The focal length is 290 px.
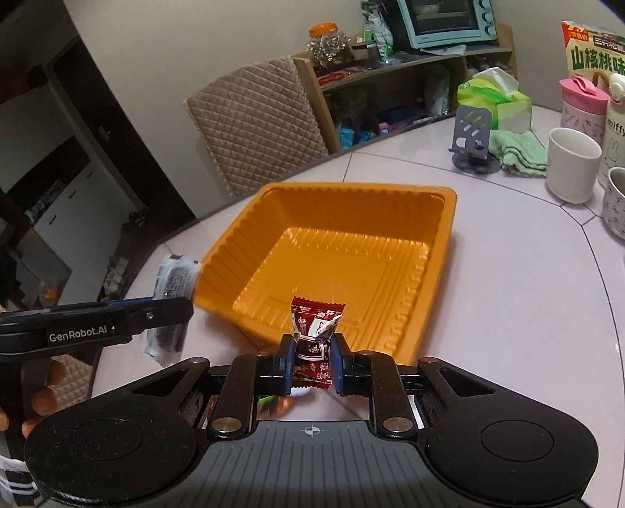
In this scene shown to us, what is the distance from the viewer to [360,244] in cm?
37.0

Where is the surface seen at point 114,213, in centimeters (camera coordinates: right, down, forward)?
(-199.1, -56.8, 241.3)

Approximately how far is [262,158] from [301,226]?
761mm

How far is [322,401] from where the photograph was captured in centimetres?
25.9

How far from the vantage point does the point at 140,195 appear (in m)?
2.74

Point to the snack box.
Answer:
[594,51]

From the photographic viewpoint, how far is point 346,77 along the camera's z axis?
2.614ft

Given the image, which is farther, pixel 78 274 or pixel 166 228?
pixel 166 228

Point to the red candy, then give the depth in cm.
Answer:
[315,340], 13.8 cm

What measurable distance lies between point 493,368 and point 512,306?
0.232 ft

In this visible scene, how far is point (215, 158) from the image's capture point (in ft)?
3.38

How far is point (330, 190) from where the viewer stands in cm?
36.0

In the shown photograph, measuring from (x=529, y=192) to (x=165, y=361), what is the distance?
0.48 metres

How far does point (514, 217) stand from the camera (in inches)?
12.16

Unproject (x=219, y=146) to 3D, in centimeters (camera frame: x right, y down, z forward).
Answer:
(-35.3, -47.3, 100.4)

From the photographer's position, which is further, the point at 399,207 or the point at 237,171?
the point at 237,171

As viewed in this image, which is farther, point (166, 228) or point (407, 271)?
point (166, 228)

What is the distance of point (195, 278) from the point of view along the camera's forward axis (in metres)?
0.21

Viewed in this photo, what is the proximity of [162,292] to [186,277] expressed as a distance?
0.03 meters
